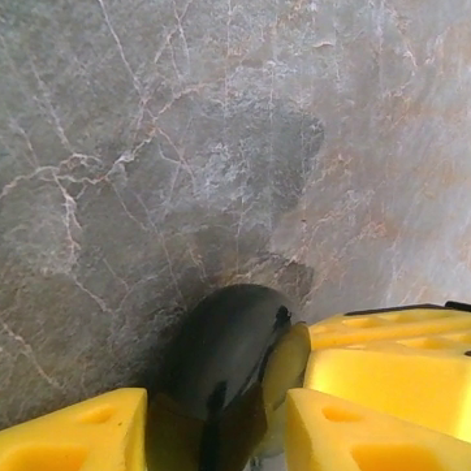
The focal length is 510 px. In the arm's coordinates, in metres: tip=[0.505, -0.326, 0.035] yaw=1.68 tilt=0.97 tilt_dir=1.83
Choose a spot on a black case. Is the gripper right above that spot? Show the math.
Black case: at (224, 351)
Going straight down, the gripper lands at: (217, 411)
Gap right in the picture ≈ 0.002 m
Gap up in the picture ≈ 0.011 m
Picture right, in the arm's axes = (cos(yaw), sin(yaw)) = (cos(1.68), sin(1.68)) = (-0.109, 0.994)
Picture up, in the arm's axes = (-sin(yaw), cos(yaw)) = (-0.994, -0.109)
Move = gap right × picture right + gap up × picture up = 0.002 × (-0.109, 0.994) + 0.011 × (-0.994, -0.109) = (-0.011, 0.001) m
Goal = tip + move = (0.505, -0.326) + (-0.011, 0.001) = (0.494, -0.325) m
Length of the move = √((-0.011)² + 0.001²) = 0.011 m
Lined up (within 0.02 m)? 0.011 < 0.02, so yes
